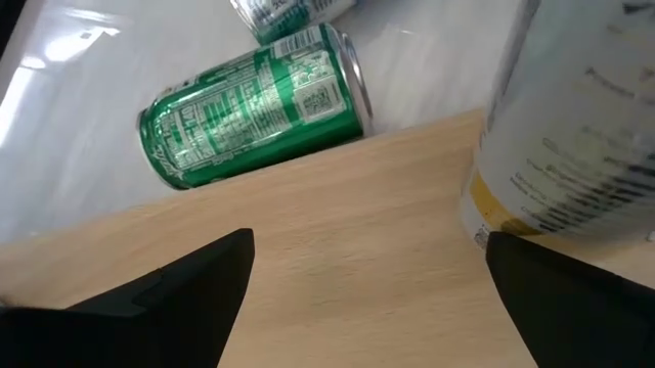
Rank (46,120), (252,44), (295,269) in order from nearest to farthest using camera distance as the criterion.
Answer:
(295,269) < (252,44) < (46,120)

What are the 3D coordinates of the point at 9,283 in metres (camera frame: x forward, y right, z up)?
(0.201, -0.196, -0.059)

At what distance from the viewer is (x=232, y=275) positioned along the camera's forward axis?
9.0 cm

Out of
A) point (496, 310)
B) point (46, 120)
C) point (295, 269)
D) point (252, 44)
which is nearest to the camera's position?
point (496, 310)

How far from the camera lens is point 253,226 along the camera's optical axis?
0.562 ft

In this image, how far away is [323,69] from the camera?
15.9cm

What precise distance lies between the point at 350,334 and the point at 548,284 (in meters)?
0.10

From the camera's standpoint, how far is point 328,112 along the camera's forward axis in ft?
0.54

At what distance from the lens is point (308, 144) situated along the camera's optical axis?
172 millimetres

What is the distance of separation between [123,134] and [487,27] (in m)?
0.27

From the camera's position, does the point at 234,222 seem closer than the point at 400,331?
No

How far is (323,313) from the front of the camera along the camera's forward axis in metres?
0.16

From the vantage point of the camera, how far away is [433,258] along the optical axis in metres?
0.15

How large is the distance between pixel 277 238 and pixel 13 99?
287mm

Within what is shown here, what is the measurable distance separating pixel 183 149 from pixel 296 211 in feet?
0.22

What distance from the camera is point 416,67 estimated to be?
0.697ft

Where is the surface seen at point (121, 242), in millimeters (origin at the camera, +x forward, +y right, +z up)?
(187, -119, -32)

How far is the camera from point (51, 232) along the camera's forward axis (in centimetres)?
19.9

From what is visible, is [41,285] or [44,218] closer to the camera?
[41,285]

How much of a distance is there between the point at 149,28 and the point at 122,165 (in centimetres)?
11.2

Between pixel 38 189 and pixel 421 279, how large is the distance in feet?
0.98

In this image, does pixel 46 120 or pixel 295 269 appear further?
pixel 46 120

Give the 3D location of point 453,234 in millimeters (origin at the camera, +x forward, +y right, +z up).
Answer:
(150, 56, -21)
